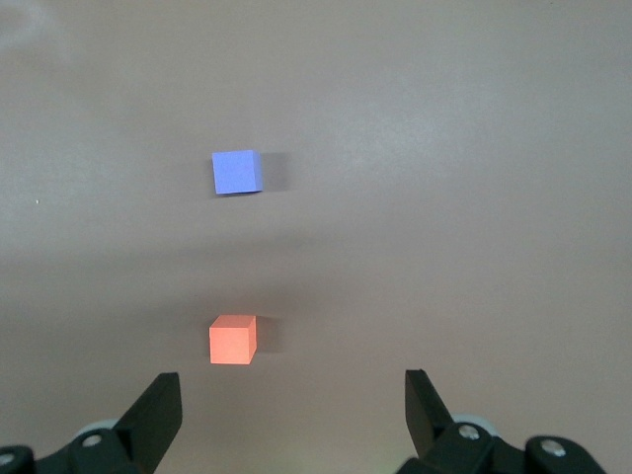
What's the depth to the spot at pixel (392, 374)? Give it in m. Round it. 0.66
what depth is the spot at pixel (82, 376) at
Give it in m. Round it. 0.68
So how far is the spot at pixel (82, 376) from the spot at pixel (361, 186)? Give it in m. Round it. 0.60
